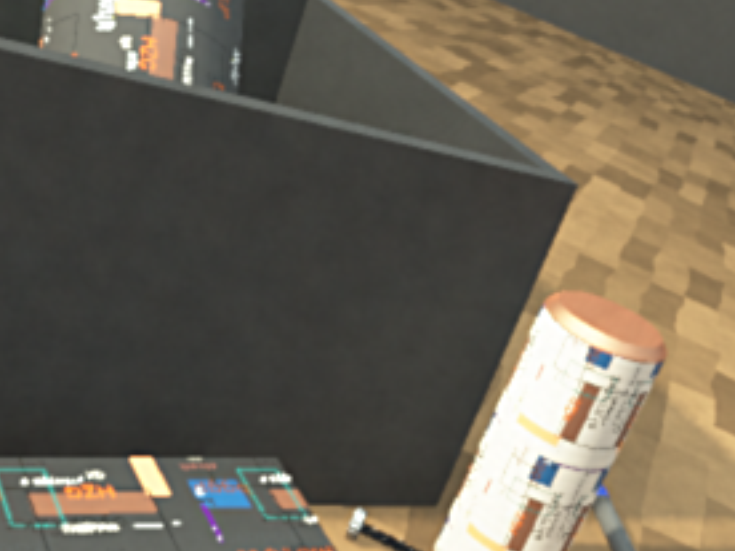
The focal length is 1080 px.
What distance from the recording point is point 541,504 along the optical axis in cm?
42.7

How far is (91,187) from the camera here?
0.372 meters

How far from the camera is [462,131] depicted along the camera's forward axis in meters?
0.515

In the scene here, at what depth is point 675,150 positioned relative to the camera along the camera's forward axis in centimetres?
178.0

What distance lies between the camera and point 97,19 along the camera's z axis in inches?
16.47

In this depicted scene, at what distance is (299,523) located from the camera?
37.4 cm

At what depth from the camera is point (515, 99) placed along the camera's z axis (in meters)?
1.662

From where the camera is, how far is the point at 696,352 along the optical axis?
0.862 m
